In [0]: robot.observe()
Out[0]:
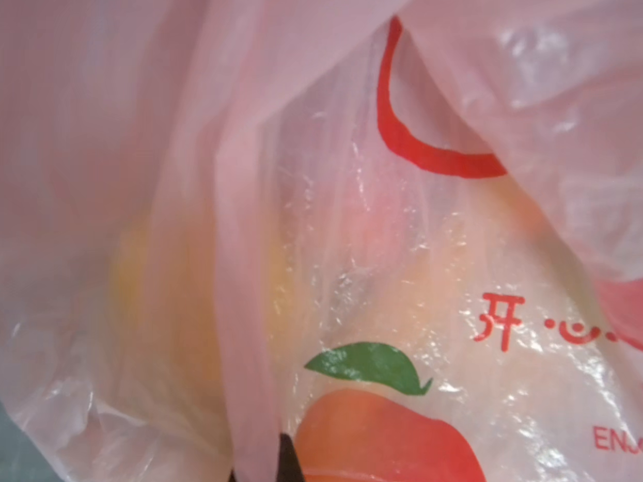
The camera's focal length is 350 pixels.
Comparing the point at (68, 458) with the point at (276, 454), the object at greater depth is the point at (68, 458).
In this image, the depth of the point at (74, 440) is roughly 117 millimeters.
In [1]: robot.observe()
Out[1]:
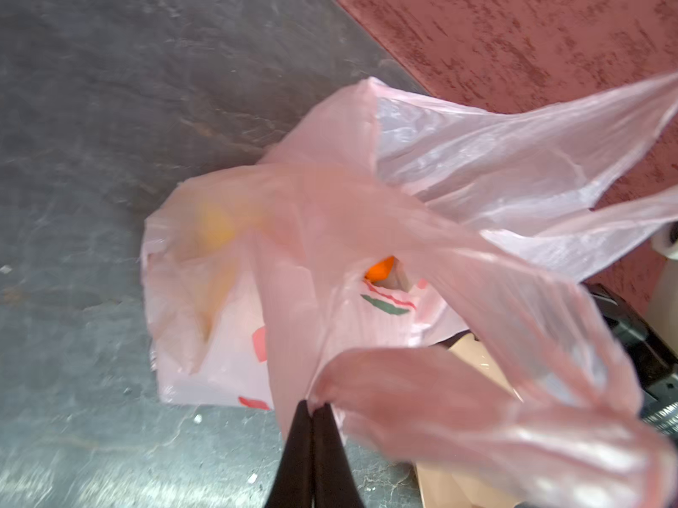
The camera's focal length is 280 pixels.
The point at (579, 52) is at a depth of 465 millimeters.
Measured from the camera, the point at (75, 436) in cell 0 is 117 millimeters away.
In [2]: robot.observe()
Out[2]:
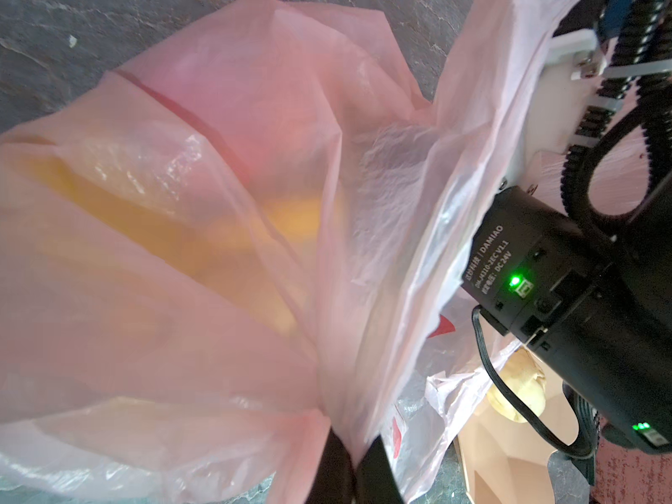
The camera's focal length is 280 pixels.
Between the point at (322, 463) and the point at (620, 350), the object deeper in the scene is the point at (620, 350).
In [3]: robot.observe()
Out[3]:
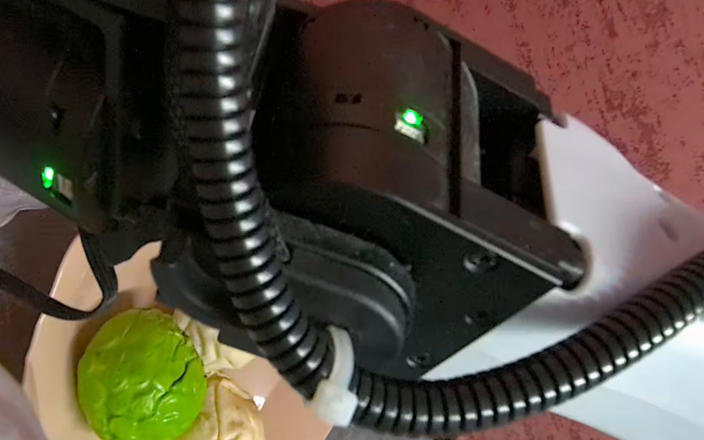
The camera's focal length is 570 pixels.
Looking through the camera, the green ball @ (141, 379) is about 277 millimeters away.
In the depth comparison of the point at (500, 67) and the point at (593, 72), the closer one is the point at (500, 67).
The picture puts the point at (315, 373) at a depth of 99 millimeters.
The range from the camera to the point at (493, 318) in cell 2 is 135 millimeters.
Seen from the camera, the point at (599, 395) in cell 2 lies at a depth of 101 millimeters.
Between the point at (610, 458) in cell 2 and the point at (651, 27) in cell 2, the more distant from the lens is the point at (610, 458) in cell 2.
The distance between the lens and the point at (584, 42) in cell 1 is 452 millimeters.
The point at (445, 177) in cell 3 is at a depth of 121 millimeters.
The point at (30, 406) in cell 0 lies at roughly 113 millimeters from the camera.
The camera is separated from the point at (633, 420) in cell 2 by 92 millimeters.
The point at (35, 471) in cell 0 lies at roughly 112 millimeters from the camera.
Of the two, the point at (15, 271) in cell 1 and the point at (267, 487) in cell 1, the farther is the point at (267, 487) in cell 1.
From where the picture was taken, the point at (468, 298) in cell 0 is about 115 millimeters away.
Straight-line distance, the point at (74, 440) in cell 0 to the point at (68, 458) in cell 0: 6 millimeters.
